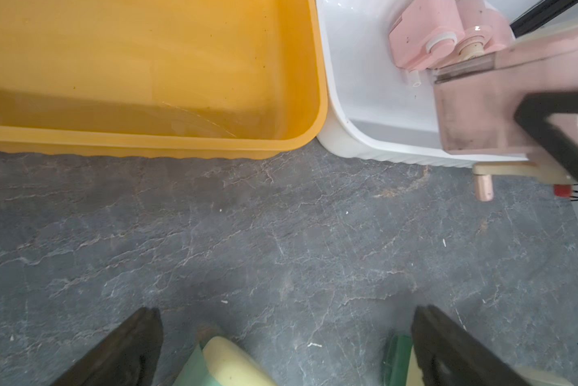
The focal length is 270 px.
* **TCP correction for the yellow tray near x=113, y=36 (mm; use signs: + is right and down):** (-160, -73)
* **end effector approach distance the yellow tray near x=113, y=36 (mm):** 214
